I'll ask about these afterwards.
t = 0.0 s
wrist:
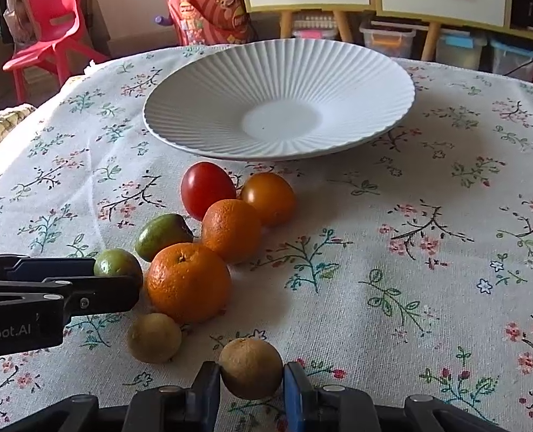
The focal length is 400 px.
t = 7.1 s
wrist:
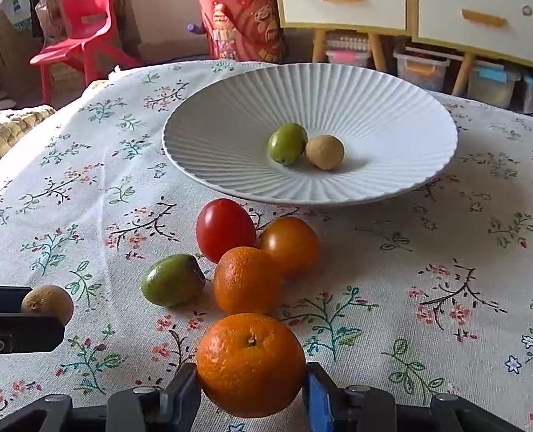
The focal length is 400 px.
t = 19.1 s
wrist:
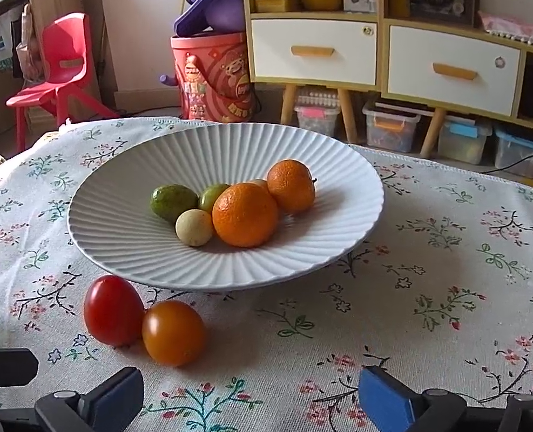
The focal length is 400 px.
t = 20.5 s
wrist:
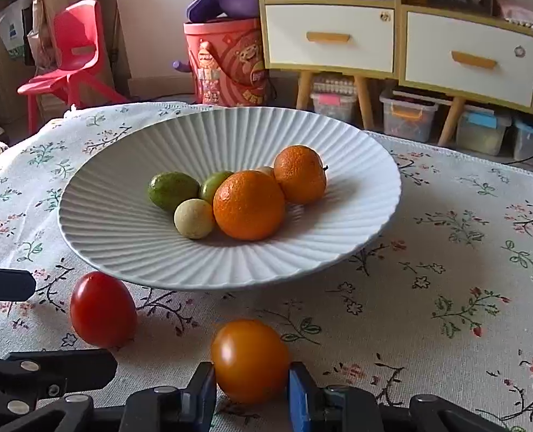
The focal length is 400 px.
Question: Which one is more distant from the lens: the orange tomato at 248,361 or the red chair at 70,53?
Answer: red chair

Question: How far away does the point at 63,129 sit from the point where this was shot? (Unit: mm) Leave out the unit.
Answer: 410

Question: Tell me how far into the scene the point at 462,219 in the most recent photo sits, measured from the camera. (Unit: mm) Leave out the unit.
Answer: 259

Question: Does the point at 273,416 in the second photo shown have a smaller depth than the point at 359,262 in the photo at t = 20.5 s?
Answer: Yes

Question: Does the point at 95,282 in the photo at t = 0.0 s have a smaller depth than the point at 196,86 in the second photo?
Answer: Yes

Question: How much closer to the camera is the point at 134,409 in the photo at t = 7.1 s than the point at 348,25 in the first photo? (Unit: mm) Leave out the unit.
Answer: 1024

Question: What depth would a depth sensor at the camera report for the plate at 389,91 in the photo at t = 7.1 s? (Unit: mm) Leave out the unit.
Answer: 316

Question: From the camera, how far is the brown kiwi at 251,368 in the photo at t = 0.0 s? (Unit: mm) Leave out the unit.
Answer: 126

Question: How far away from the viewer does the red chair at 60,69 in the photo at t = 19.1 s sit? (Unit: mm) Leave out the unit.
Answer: 1345

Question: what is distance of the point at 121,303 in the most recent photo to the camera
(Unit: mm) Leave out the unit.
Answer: 174

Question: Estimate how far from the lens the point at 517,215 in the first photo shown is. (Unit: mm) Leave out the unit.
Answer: 227

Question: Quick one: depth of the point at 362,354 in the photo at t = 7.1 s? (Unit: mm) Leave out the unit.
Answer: 172

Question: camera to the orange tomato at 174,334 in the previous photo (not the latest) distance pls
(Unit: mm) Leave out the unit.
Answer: 177

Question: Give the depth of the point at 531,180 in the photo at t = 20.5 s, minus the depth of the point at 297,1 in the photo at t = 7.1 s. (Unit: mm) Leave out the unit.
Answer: -738

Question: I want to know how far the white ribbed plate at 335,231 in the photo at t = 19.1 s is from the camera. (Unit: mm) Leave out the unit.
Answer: 229

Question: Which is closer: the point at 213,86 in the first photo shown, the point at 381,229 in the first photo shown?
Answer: point at 381,229 in the first photo shown

